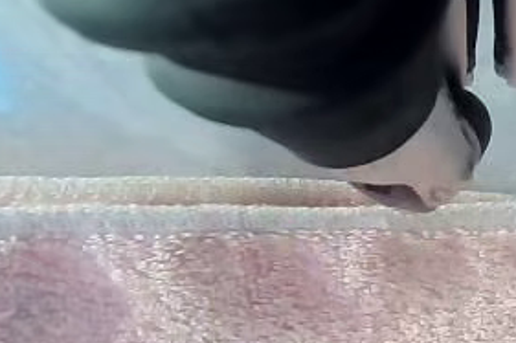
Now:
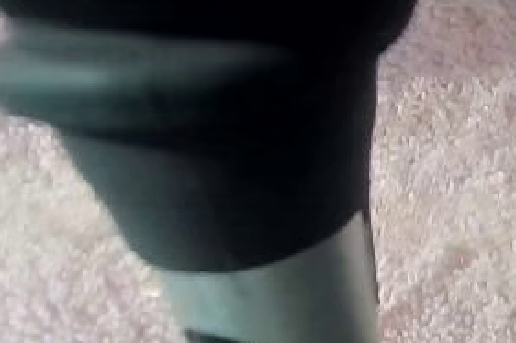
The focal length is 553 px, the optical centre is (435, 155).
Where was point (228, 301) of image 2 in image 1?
out of view
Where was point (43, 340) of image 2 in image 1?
out of view
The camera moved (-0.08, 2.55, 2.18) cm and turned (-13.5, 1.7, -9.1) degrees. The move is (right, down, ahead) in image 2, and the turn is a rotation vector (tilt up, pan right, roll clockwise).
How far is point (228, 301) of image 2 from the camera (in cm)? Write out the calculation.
Match in image 1: out of view, so can't triangulate
Depth by eye ≈ 6.2 cm
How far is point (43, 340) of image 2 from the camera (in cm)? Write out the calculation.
Match in image 1: out of view, so can't triangulate
Depth by eye ≈ 12.5 cm
